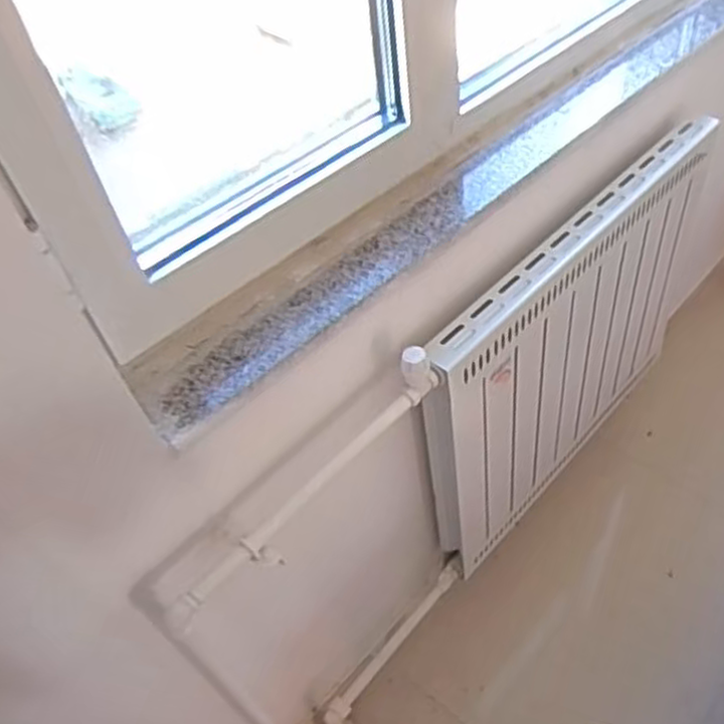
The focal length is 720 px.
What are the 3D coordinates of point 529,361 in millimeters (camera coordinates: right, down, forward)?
(272, 2, 1141)

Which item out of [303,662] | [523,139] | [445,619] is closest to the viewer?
[523,139]

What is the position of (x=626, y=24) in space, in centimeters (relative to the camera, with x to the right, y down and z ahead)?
(45.1, -55.7, 123.4)

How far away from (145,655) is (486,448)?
0.584 metres

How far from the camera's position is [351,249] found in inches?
38.02

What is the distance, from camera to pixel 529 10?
4.878ft

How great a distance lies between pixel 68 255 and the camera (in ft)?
2.444

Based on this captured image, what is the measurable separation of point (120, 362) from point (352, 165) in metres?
0.370

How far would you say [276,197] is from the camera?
91.6 cm

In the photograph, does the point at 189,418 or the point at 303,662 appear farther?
the point at 303,662

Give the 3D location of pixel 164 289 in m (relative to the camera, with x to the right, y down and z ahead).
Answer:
(-0.200, -0.069, 0.846)

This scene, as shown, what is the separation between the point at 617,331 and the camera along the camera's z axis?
1399 millimetres

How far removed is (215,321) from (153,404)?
0.131 meters

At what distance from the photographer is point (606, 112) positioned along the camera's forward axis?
3.779ft

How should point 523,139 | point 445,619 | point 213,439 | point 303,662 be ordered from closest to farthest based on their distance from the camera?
point 213,439
point 523,139
point 303,662
point 445,619

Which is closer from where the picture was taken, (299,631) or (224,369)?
(224,369)

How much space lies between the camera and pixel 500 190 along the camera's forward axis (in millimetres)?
1028

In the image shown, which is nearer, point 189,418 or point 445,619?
point 189,418

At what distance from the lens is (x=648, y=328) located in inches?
59.84

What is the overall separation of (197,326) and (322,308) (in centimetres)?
14.1

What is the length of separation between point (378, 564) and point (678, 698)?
0.658 meters

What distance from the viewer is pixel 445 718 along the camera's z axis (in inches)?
54.89

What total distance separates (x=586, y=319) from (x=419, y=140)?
440mm
